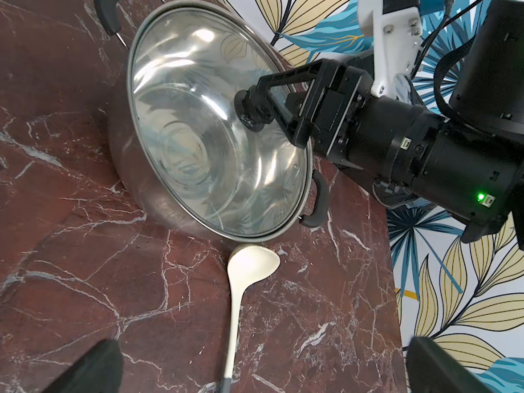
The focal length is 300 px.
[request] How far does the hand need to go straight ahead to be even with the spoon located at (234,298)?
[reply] Projected onto the approach axis, the distance from the fingertips to the spoon located at (234,298) comes to 23.4 centimetres.
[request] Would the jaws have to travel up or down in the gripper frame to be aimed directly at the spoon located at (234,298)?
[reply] In the tool frame, the vertical direction toward the spoon located at (234,298) is down.
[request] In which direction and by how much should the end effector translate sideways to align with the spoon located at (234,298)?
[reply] The TCP must translate sideways to align with the spoon located at (234,298), by 4.0 centimetres left.
